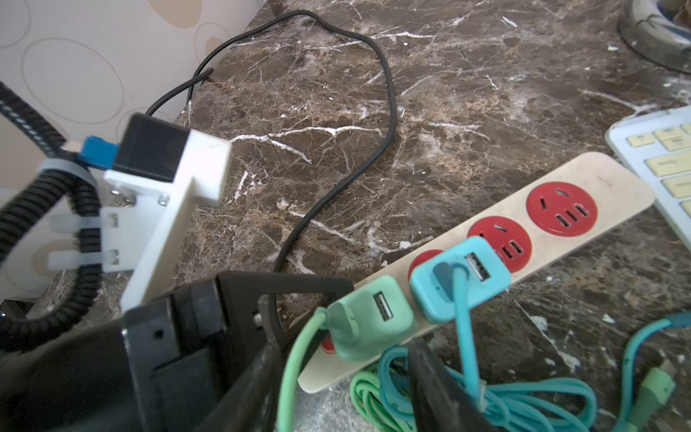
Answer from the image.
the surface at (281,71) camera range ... 384 mm
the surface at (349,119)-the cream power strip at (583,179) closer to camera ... the cream power strip at (583,179)
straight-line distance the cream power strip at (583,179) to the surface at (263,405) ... 210 mm
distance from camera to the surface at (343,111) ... 300 mm
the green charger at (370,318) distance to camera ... 135 mm
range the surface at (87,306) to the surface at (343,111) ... 274 mm
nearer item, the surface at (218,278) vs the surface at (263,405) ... the surface at (263,405)
